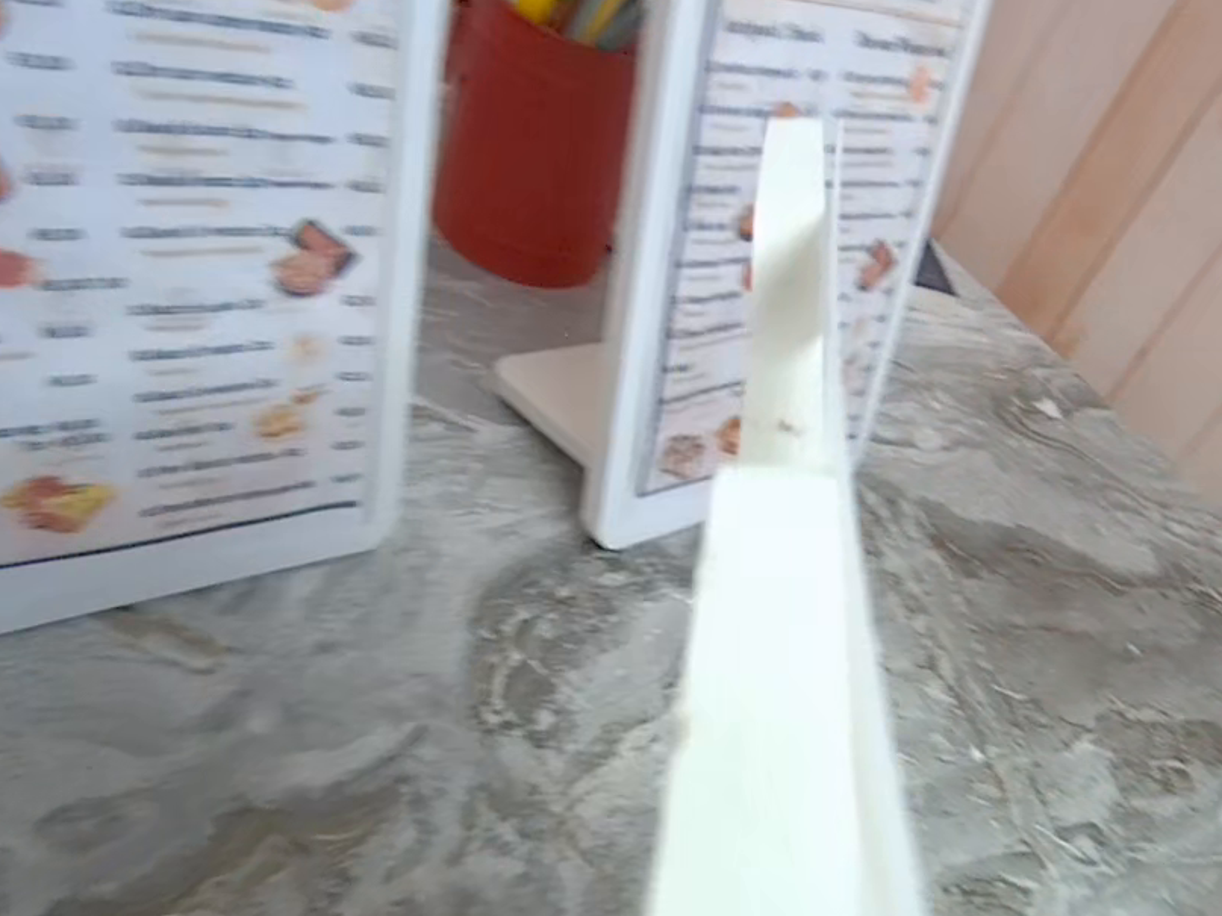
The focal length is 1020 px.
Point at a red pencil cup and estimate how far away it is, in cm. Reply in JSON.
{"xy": [532, 165], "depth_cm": 46.4}
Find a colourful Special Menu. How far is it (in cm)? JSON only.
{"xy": [844, 28], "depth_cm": 36.0}
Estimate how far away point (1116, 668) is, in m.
0.490
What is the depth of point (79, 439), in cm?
27.0
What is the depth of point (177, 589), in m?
0.312
